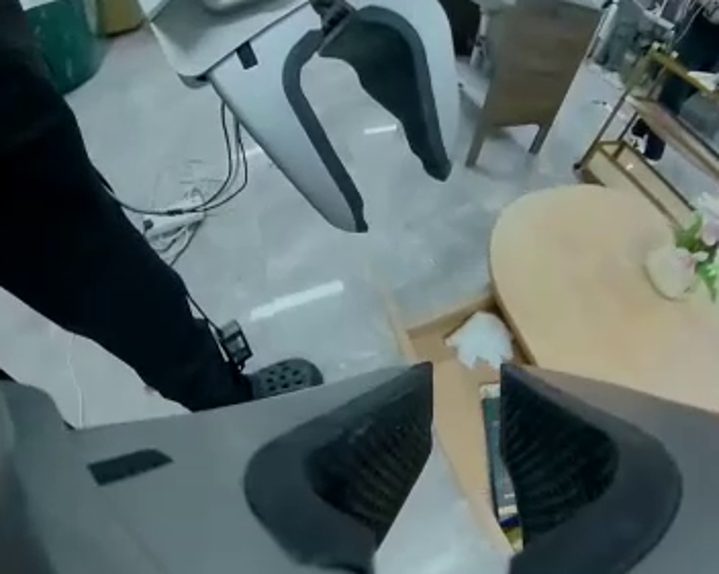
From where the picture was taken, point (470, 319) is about 50 cm away.
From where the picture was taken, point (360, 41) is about 14 cm away.
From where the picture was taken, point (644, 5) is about 138 cm away.
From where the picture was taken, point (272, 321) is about 92 cm away.
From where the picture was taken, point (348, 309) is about 92 cm away.
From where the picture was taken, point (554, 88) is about 91 cm away.
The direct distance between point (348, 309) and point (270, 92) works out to 82 cm.
